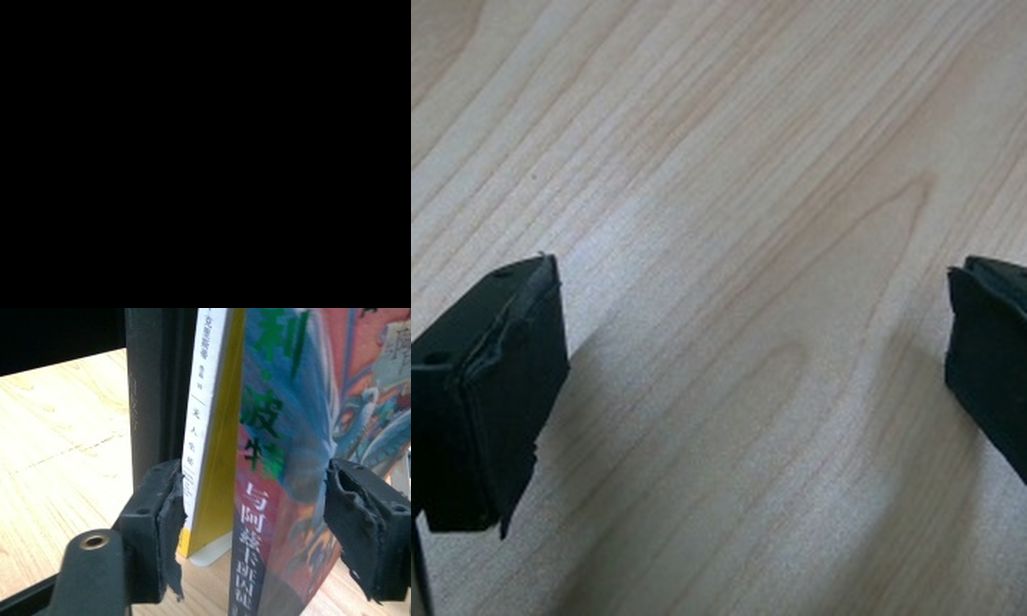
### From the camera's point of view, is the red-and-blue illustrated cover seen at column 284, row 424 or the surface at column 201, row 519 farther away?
the surface at column 201, row 519

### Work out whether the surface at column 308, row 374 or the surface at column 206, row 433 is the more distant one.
the surface at column 206, row 433

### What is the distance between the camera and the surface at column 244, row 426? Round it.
9 centimeters

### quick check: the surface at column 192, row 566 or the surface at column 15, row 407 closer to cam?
the surface at column 192, row 566

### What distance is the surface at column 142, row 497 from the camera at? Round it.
8 centimeters

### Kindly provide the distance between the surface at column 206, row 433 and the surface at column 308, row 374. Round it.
7 centimeters

